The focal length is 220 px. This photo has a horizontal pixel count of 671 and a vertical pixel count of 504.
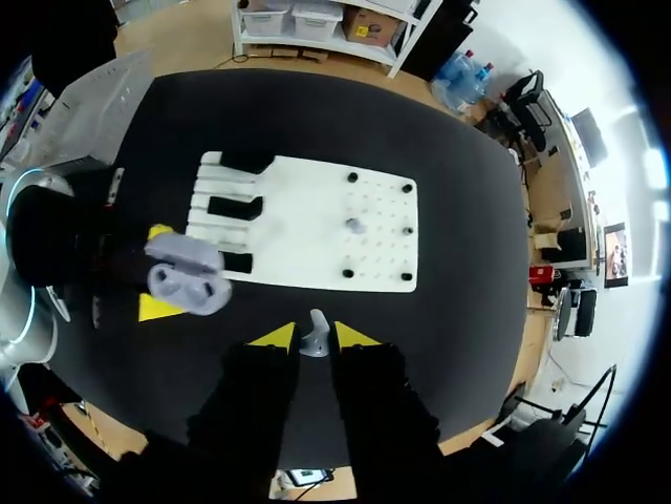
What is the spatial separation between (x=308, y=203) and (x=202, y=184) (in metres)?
0.137

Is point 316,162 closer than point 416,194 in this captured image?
Yes

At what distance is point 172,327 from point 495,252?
530mm

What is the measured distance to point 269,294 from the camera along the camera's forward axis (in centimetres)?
24.9

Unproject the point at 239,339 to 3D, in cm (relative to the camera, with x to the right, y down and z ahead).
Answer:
(-9.9, 11.3, 23.6)

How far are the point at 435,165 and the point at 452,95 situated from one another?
5.311 ft

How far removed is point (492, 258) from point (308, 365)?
1.171 ft

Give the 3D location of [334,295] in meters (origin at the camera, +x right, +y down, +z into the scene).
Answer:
(0.015, 0.060, 0.262)

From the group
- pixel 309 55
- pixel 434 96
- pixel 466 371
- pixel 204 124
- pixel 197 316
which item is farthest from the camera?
pixel 434 96

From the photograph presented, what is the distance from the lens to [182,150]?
0.811 ft

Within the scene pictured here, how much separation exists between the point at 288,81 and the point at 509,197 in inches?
19.54

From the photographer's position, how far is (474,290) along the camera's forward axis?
302 mm

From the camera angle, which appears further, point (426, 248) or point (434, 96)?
point (434, 96)

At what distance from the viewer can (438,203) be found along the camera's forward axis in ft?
1.000

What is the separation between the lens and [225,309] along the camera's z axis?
238 mm

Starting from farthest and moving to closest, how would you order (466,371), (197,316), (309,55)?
(309,55), (466,371), (197,316)

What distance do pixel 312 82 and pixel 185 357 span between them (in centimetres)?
45.0

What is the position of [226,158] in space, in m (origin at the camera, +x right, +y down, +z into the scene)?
(-0.111, -0.101, 0.227)

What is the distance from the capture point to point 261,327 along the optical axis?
24.3cm

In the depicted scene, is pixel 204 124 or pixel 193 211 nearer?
pixel 193 211

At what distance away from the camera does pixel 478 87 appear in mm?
1012

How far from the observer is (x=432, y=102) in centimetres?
131.4

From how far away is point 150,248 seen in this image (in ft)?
0.321
